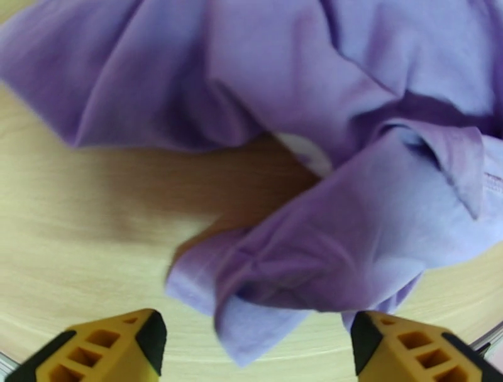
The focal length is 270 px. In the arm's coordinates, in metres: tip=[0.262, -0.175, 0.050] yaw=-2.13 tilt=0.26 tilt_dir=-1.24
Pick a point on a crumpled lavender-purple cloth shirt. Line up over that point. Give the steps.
Crumpled lavender-purple cloth shirt: at (326, 239)
Spot straight below the gripper: (244, 267)
Error right in the image ≈ 0.017 m
Error up in the image ≈ 0.039 m
Image right, in the arm's axes = (cos(yaw), sin(yaw)) = (cos(-2.13), sin(-2.13)) = (-0.531, -0.848)
Image up, in the arm's axes = (-sin(yaw), cos(yaw)) = (0.848, -0.531)
Move = error right × image right + error up × image up = 0.017 × (-0.531, -0.848) + 0.039 × (0.848, -0.531) = (0.024, -0.035) m
New position = tip + move = (0.262, -0.175) + (0.024, -0.035) = (0.286, -0.210) m
Distance to move = √(0.024² + (-0.035)²) = 0.042 m
Already lined up (within 0.02 m)? 0.042 ≥ 0.02, so no
